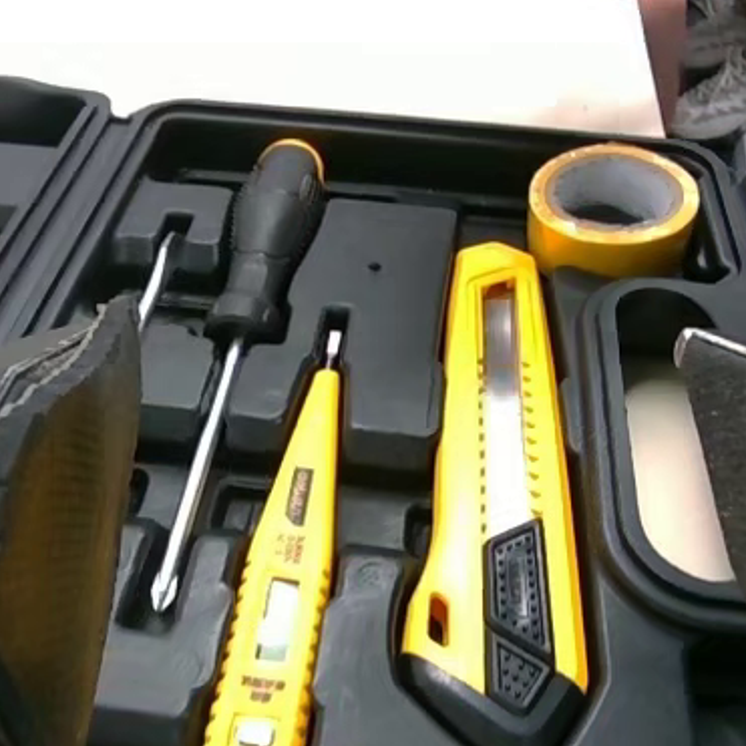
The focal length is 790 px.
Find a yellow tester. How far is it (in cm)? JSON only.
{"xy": [256, 732], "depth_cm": 14.1}
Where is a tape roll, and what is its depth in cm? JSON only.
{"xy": [610, 206], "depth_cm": 23.6}
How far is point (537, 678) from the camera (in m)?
0.144
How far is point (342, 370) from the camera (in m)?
0.199
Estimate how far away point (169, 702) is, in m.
0.144
